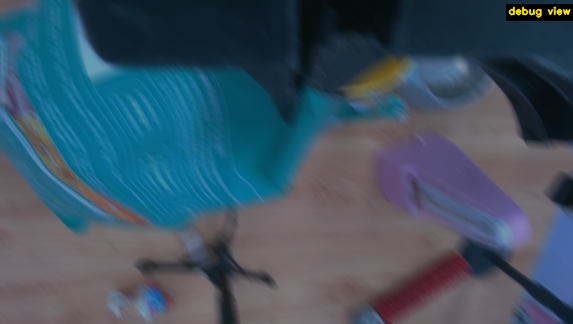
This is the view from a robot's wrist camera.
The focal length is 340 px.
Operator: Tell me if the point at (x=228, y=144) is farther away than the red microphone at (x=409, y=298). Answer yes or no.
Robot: no
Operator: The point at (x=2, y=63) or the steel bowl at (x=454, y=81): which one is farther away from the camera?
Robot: the steel bowl at (x=454, y=81)
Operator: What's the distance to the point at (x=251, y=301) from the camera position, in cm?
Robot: 55.4 centimetres
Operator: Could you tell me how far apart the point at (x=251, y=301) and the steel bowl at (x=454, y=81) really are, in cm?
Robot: 45.7 centimetres
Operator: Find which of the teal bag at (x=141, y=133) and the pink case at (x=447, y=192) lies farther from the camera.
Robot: the pink case
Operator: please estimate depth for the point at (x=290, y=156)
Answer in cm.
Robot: 13.5 centimetres
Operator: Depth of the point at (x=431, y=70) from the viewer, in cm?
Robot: 47.5 centimetres
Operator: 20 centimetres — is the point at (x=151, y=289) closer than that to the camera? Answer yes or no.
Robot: no
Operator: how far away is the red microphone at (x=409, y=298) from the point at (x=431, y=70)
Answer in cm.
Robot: 38.7 centimetres
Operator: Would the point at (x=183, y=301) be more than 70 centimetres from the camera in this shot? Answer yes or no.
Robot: no
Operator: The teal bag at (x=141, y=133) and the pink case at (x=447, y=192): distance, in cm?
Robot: 37.4 centimetres
